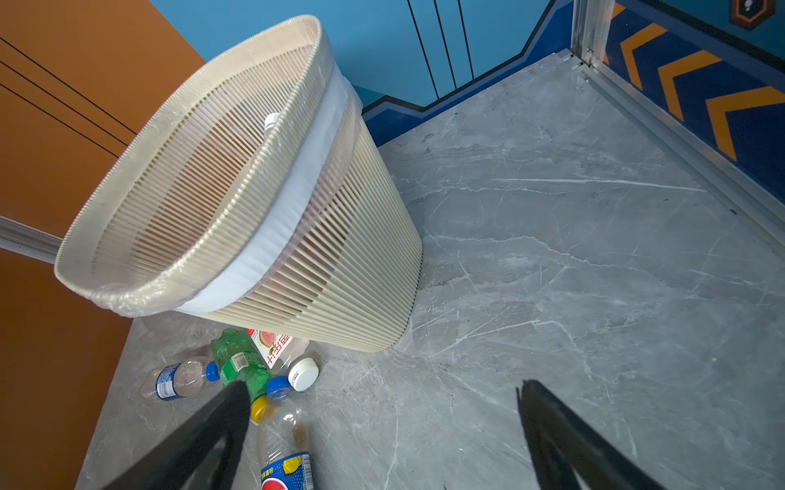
Sorting the image centre and the green bottle seen at (235,353) by x descending, which comes first, the object or the centre?
a: the centre
b: the object
-> a
To move the green bottle seen at (235,353) away from the middle of the image, do I slide it right or left?
a: right
b: left
-> b
